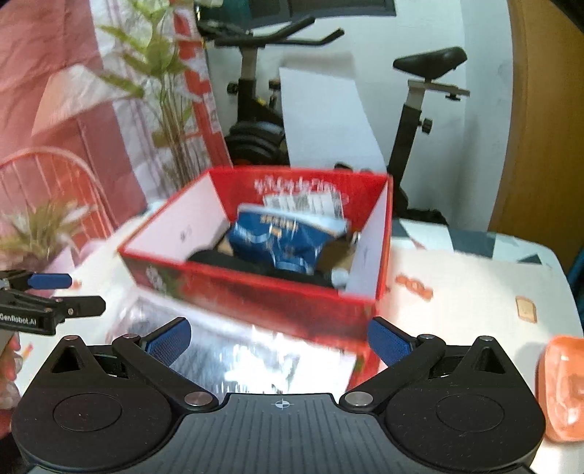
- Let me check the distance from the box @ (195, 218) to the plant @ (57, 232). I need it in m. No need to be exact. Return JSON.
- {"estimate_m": 0.35}
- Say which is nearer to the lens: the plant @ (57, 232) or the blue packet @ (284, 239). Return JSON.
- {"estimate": "blue packet"}
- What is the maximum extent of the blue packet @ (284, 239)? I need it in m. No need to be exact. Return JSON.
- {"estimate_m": 0.13}
